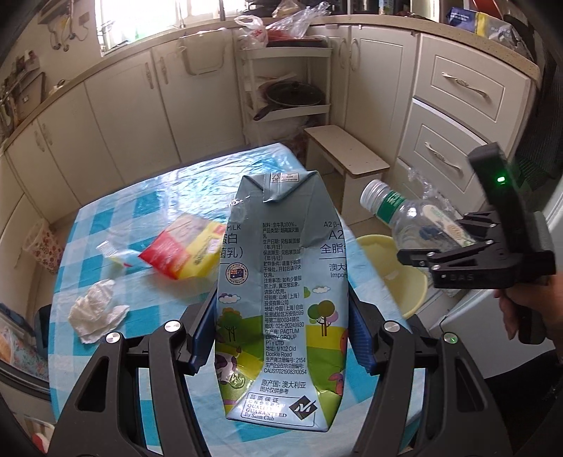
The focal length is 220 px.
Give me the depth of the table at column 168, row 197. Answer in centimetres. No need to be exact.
34 cm
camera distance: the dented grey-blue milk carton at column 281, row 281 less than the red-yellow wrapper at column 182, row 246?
Yes
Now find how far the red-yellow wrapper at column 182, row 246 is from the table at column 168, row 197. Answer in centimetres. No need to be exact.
14 cm
